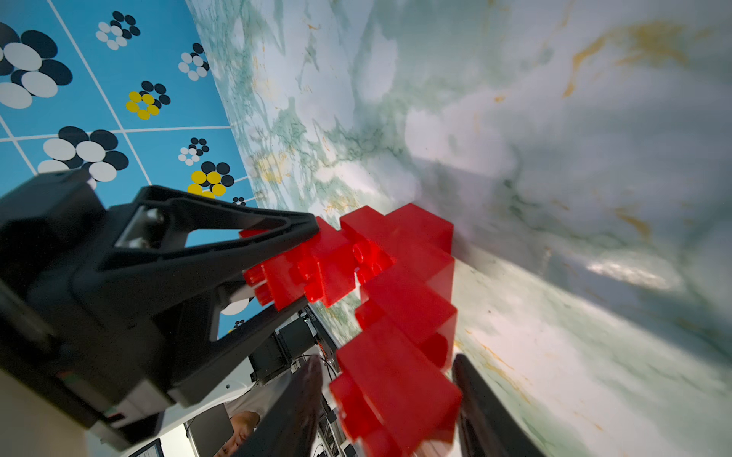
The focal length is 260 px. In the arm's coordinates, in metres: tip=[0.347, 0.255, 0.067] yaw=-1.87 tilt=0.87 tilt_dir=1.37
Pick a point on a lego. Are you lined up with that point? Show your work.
Lego: at (397, 297)
Where the gripper would land, going straight down: (471, 292)
Offset right in the image ~ -0.003 m
Offset up in the image ~ 0.025 m
Image right, in the arm's axes = (cos(yaw), sin(yaw)) = (cos(-1.87), sin(-1.87)) = (-0.295, -0.956)
Image up, in the arm's axes = (-sin(yaw), cos(yaw)) = (0.956, -0.295)
Move = offset right * image right + offset up * image up = -0.003 * (-0.295, -0.956) + 0.025 * (0.956, -0.295) = (0.025, -0.005) m
Target = tip + move = (0.347, 0.255) + (0.025, -0.005) = (0.372, 0.250) m
Length of the move = sqrt(0.025**2 + (-0.005)**2) = 0.025 m
Lined up (within 0.02 m)? 0.025 >= 0.02, so no
